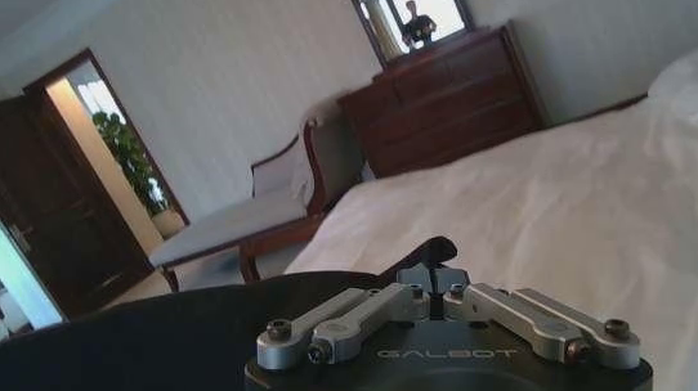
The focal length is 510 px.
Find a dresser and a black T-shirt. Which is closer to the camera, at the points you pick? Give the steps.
Dresser: at (457, 99), depth: about 304.6 cm
Black T-shirt: at (417, 28), depth: about 342.1 cm
Depths: 304.6 < 342.1
Answer: dresser
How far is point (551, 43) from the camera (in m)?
3.26
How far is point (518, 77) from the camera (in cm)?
291.2
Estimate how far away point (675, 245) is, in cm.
69.0
